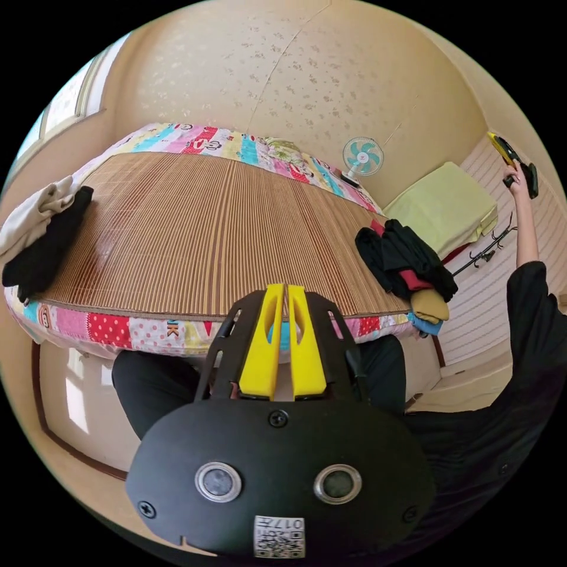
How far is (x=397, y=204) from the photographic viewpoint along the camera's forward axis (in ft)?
6.097

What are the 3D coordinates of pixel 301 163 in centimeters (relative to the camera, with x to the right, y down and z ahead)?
(13.2, -100.7, 112.4)

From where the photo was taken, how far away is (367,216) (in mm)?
1075

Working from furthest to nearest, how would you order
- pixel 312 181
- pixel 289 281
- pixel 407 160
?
pixel 407 160, pixel 312 181, pixel 289 281

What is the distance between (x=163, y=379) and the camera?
0.870 feet

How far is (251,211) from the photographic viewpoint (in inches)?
22.49

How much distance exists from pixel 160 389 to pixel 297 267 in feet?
1.586

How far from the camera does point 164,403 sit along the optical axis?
0.741 feet

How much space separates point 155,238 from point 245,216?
0.307 m

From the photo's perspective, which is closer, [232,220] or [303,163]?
[232,220]

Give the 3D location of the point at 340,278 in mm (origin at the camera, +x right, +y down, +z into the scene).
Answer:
(198, -36, 578)

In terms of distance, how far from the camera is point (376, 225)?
721 mm

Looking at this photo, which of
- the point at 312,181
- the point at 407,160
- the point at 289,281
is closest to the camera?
the point at 289,281

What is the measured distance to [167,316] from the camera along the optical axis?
0.290 metres

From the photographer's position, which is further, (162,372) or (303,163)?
(303,163)

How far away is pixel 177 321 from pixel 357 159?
1.828 metres

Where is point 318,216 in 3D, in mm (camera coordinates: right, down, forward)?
(159, -349, 755)

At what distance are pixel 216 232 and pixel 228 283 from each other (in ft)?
0.591

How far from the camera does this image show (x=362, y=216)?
103.4 cm

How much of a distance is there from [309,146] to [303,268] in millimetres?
1573

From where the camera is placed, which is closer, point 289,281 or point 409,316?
point 289,281

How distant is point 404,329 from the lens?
0.657m

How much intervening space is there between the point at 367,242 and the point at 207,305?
725mm
